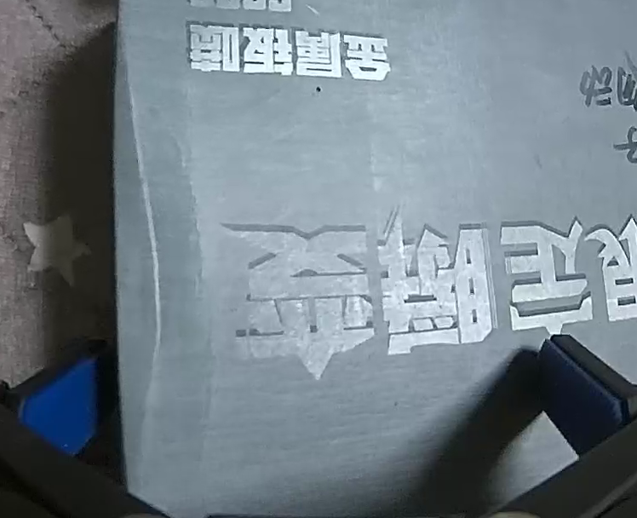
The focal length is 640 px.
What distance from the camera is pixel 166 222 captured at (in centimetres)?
13.1

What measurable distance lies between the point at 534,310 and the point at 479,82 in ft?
0.20

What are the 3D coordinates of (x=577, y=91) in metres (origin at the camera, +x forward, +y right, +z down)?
(0.168, 0.075, -0.047)

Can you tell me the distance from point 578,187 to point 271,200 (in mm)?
85

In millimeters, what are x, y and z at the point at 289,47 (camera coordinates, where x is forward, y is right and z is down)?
(143, -7, -49)

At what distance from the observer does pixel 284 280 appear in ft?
0.45

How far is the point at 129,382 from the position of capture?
124 millimetres

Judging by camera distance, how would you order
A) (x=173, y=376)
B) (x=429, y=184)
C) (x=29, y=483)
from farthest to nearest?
(x=429, y=184) > (x=173, y=376) > (x=29, y=483)

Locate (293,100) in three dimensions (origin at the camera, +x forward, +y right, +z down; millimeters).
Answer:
(142, -6, -36)

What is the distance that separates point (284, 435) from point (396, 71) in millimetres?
90

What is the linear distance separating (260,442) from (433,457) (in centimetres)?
4.0

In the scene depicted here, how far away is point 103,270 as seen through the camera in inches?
7.56

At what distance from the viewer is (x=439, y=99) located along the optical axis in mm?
153

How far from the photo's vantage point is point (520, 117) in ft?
0.53

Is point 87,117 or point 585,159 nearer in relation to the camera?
point 585,159

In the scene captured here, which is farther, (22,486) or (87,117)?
(87,117)

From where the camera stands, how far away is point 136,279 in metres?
0.13

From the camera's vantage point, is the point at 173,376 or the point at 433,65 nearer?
the point at 173,376

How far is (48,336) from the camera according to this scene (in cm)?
18.4

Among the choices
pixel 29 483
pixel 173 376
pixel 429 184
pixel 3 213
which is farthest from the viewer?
pixel 3 213

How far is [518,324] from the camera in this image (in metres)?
0.15

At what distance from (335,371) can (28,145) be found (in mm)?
127
